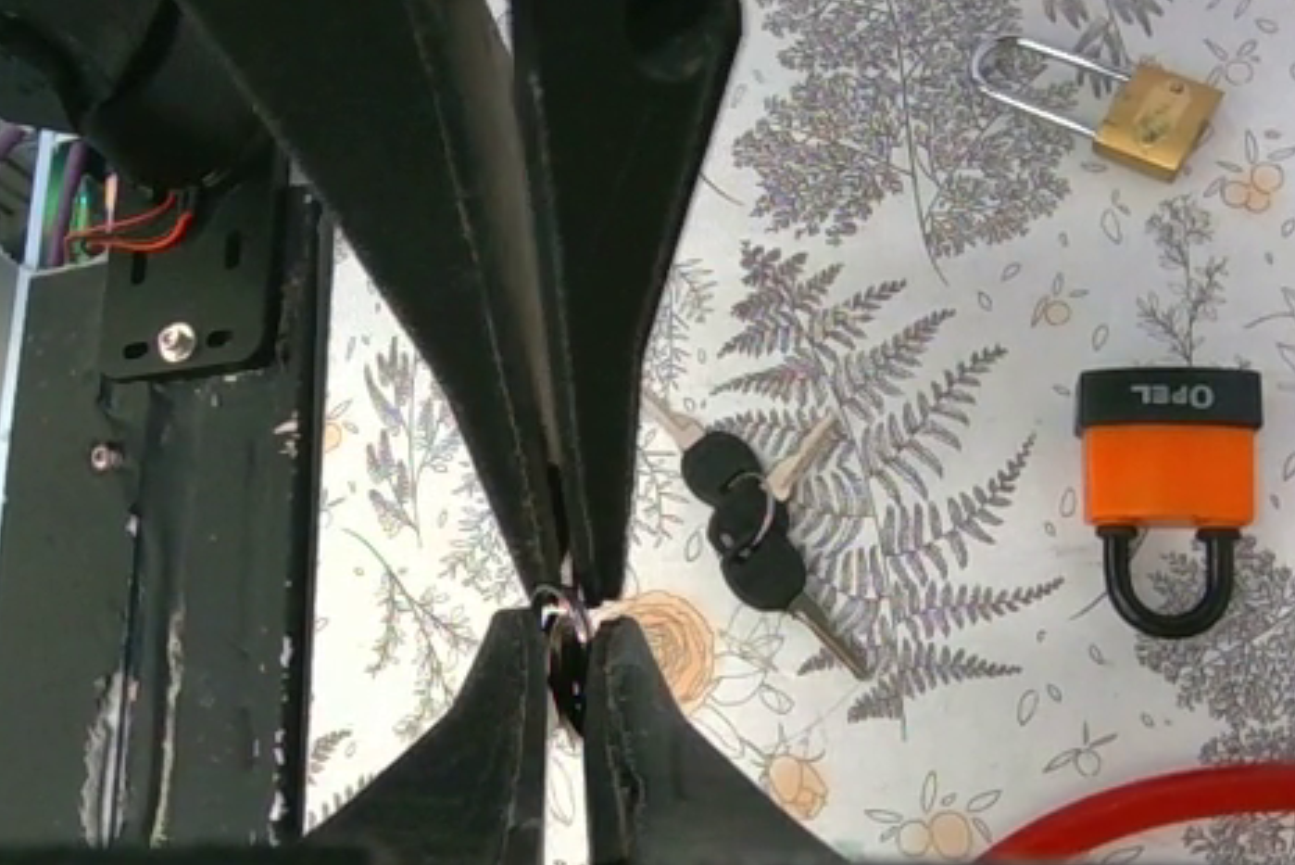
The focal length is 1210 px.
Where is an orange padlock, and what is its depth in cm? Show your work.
Location: (1171, 418)
Edges: (1085, 502), (1254, 502)
Apparent size = 1254 - 1085 = 169 px
True size ≈ 4.2 cm
Depth = focal length · true size / apparent size = 1210 · 4.2 / 169 = 30.1 cm
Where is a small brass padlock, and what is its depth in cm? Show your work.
Location: (1154, 126)
Edges: (974, 53), (1200, 138)
Apparent size = √((1200 - 974)² + (138 - 53)²) = 241 px
True size ≈ 7.6 cm
Depth = focal length · true size / apparent size = 1210 · 7.6 / 241 = 38.2 cm
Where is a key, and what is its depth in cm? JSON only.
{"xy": [771, 571], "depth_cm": 35.2}
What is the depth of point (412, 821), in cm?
8.3
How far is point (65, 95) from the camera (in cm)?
37.7
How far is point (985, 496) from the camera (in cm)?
35.0
